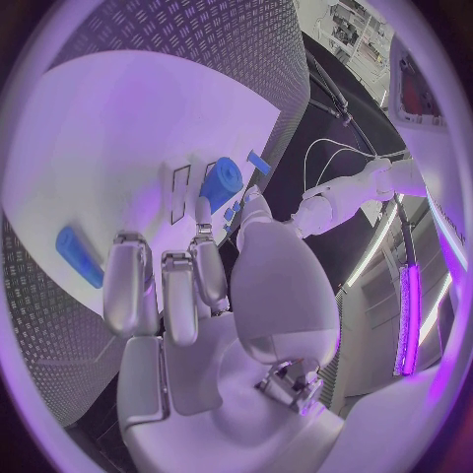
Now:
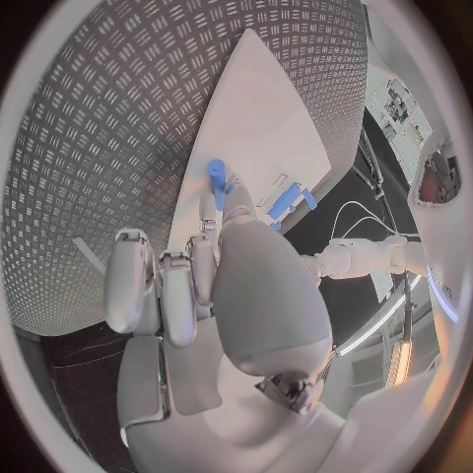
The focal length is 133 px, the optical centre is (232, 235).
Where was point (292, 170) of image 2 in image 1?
[204, 152]
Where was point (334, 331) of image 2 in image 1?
[335, 273]
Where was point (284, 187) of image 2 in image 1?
[197, 183]
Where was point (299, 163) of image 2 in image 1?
[210, 136]
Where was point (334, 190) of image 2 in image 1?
[295, 136]
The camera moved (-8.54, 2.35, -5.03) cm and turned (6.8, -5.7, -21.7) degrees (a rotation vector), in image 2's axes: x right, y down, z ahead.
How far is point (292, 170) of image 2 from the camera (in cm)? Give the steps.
Match in image 1: (204, 152)
Lens distortion: too large to triangulate
Estimated depth ≈ 18.8 cm
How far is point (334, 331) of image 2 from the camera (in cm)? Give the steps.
Match in image 1: (335, 273)
Lens distortion: too large to triangulate
Estimated depth ≈ 82.0 cm
